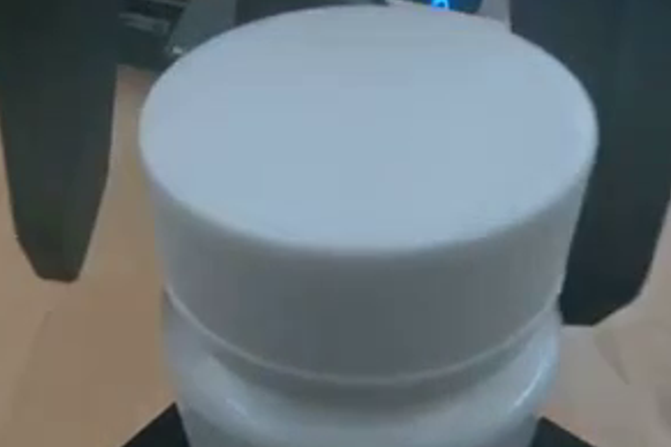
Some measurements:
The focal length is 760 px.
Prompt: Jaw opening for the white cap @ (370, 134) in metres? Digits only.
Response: 0.033

